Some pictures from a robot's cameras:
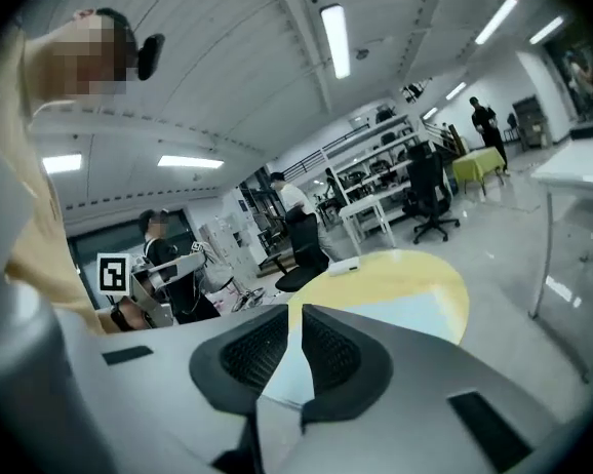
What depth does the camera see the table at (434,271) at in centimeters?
Roughly 34 cm.
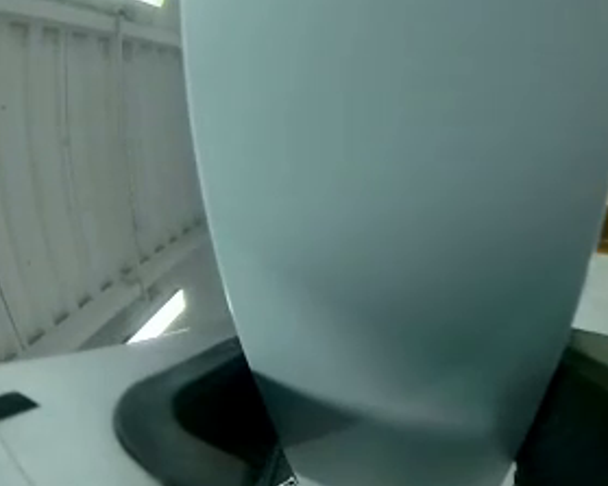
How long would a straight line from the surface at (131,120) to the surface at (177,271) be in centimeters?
Around 137 cm, point to point.
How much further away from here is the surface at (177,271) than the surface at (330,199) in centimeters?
About 312 cm.
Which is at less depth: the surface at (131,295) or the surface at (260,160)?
The surface at (260,160).
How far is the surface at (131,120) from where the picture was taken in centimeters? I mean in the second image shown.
Around 246 cm.
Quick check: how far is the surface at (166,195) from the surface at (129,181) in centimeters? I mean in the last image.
46 cm or so.
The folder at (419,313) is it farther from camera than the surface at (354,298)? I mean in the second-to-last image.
no
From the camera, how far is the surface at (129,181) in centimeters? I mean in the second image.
Roughly 258 cm from the viewpoint.
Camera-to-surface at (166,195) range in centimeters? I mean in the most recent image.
Depth: 302 cm.
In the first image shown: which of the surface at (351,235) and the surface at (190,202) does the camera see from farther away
The surface at (190,202) lies farther out.
